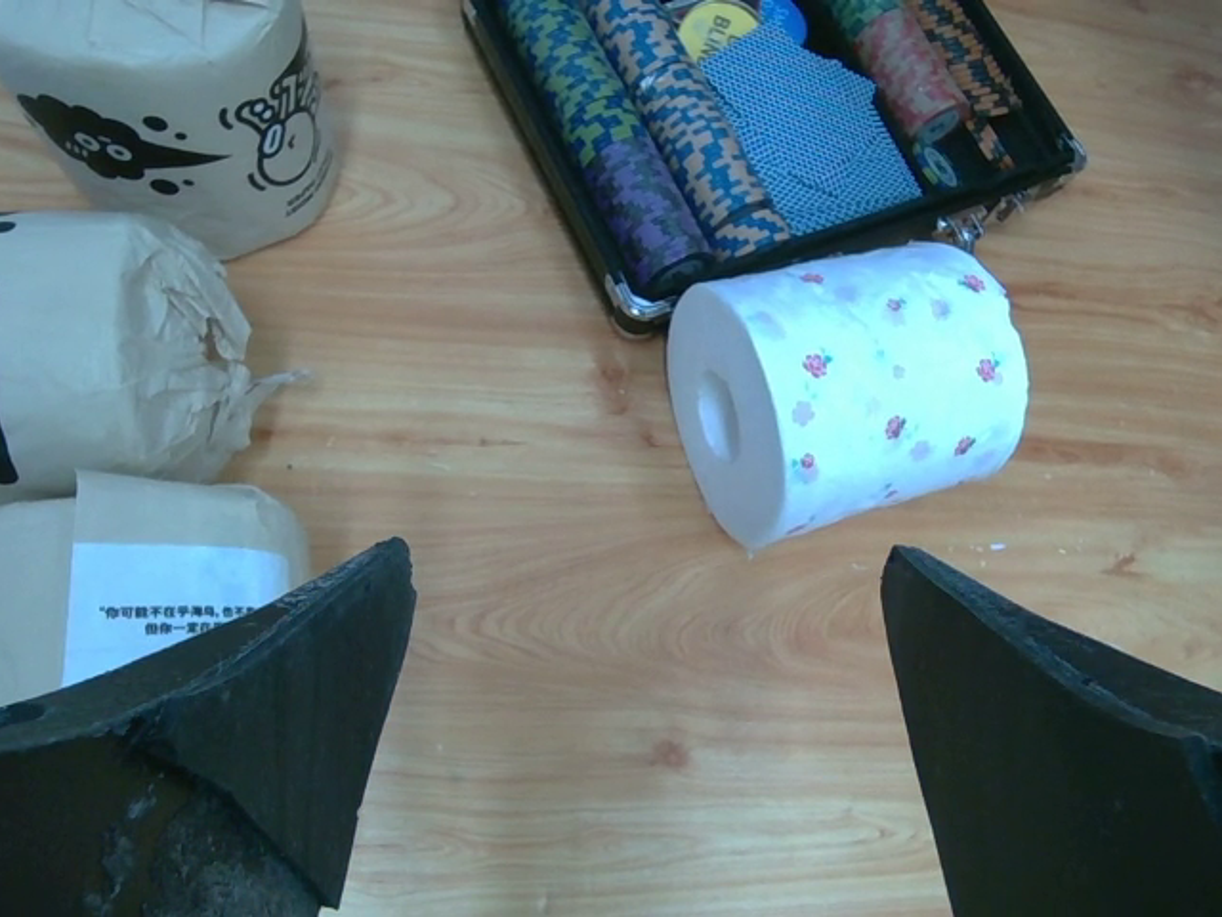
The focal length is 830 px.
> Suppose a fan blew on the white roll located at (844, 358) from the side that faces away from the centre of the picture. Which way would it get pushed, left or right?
Left
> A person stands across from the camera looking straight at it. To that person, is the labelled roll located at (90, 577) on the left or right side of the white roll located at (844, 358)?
Right
